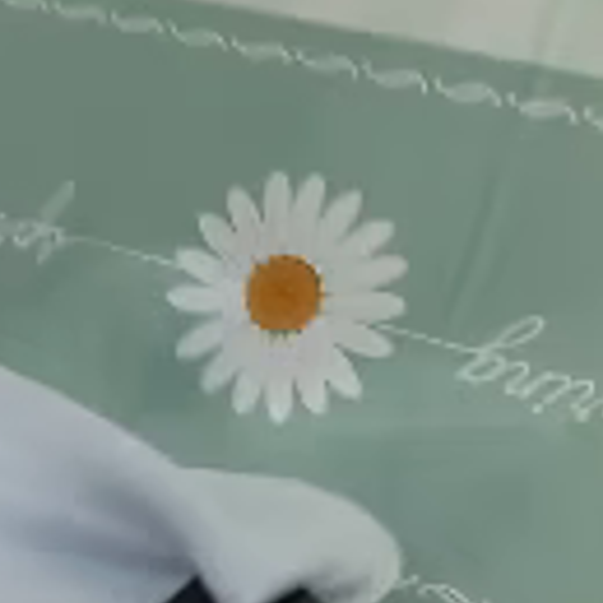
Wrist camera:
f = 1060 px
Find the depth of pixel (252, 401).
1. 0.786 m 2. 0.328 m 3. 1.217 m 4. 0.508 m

4. 0.508 m

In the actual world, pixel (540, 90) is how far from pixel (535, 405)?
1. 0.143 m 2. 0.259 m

1. 0.143 m

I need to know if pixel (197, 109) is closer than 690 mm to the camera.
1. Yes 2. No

1. Yes

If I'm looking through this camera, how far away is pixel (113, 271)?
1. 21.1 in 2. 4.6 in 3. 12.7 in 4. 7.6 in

1. 21.1 in

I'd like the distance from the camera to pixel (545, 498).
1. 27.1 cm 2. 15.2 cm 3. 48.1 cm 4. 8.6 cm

3. 48.1 cm

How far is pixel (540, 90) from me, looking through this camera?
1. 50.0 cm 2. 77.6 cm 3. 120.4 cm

1. 50.0 cm

